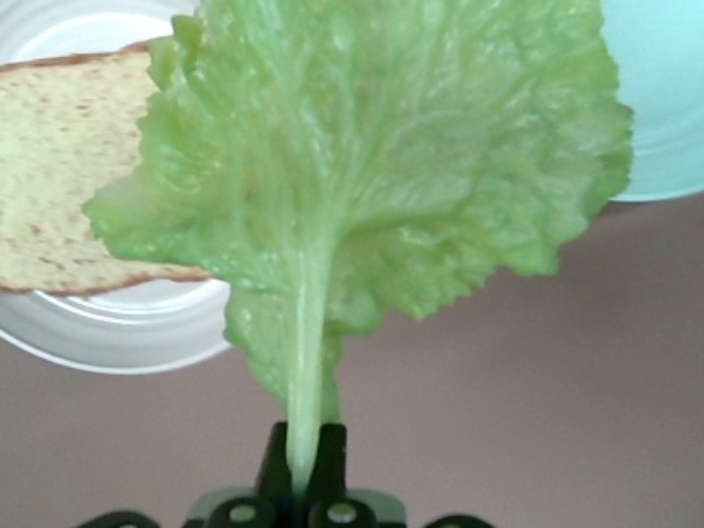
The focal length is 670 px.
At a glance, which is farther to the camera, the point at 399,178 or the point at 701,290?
the point at 701,290

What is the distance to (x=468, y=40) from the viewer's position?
0.119 meters

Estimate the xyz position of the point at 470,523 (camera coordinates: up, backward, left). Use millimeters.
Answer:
(-43, -114, -20)

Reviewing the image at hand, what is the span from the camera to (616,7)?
29.2 cm

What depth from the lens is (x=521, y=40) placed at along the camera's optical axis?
121 mm

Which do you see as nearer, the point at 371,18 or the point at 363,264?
the point at 371,18

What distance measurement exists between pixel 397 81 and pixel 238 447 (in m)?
0.289

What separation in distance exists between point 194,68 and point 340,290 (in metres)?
0.053

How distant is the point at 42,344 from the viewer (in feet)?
1.088

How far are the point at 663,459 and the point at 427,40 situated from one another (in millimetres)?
320

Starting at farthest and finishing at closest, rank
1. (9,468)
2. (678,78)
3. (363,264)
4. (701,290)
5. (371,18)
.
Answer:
(9,468) → (701,290) → (678,78) → (363,264) → (371,18)

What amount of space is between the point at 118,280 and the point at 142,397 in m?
0.076

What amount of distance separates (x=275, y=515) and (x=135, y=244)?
5.9 centimetres

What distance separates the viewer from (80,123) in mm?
295

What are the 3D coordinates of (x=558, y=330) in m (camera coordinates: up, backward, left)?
(-0.033, -0.342, -0.105)

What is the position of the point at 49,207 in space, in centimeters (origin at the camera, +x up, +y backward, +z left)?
(2.6, -30.7, 14.0)

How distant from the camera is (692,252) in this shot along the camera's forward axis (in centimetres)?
32.7

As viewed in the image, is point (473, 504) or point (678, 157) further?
point (473, 504)

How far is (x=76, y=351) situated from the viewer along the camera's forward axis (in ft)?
1.094

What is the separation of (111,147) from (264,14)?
0.205 metres

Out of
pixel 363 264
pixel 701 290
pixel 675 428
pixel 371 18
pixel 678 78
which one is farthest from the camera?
pixel 675 428

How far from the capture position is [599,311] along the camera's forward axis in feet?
1.108

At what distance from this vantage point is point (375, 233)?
0.133 meters
